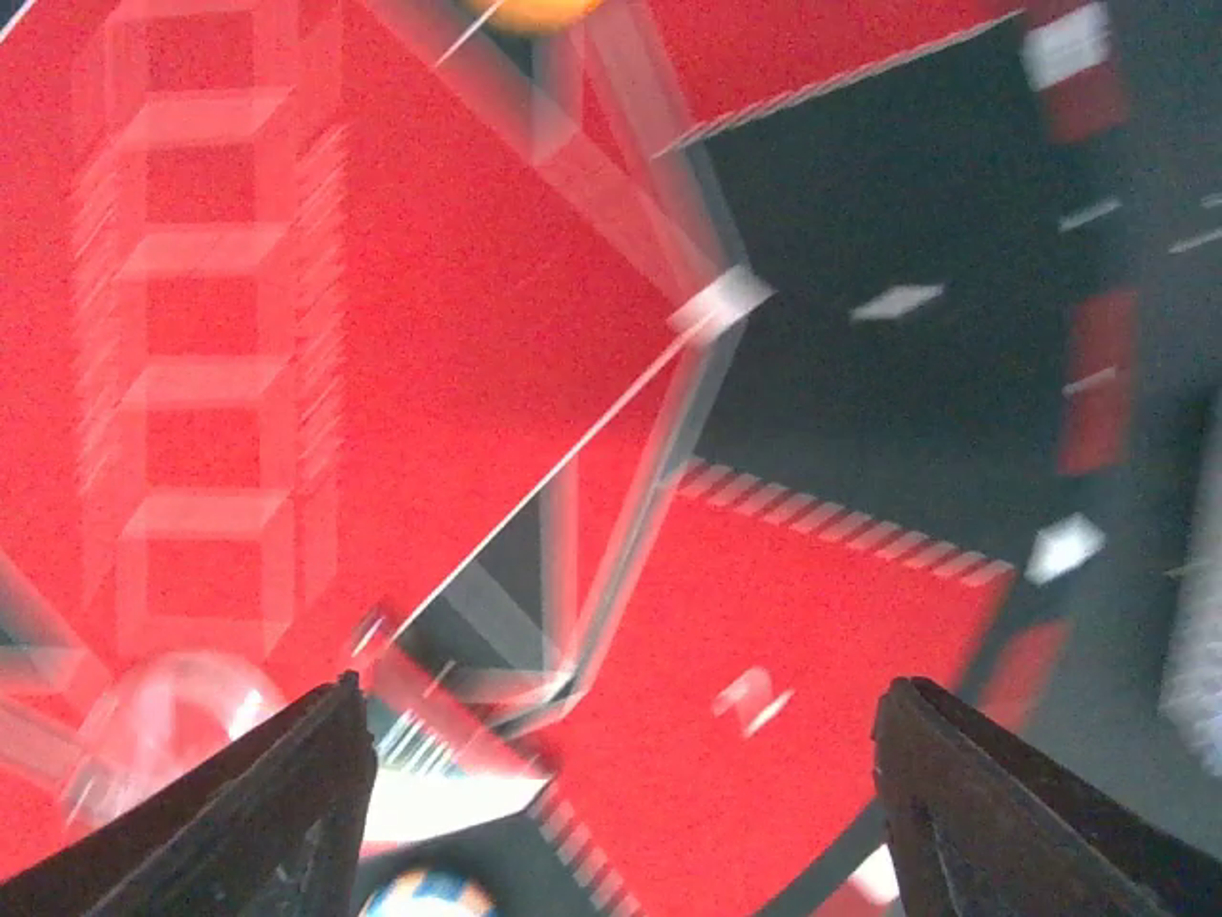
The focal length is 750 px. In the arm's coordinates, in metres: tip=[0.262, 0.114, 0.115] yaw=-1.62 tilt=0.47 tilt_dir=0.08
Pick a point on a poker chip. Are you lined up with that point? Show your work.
Poker chip: at (440, 887)
Going straight down, the gripper lands at: (647, 591)
Offset right in the picture: about -0.058 m
Offset up in the picture: about -0.084 m
Picture right, in the arm's axes = (cos(yaw), sin(yaw)) = (cos(-1.62), sin(-1.62)) = (-0.049, -0.999)
Picture up, in the arm's axes = (-sin(yaw), cos(yaw)) = (0.999, -0.049)
Move = offset right * picture right + offset up * picture up = -0.058 * (-0.049, -0.999) + (-0.084) * (0.999, -0.049) = (-0.081, 0.062) m
Goal = tip + move = (0.262, 0.114) + (-0.081, 0.062) = (0.181, 0.176) m
Length of the move = sqrt((-0.081)^2 + 0.062^2) = 0.102 m
Lined up (within 0.02 m)? 0.102 >= 0.02, so no
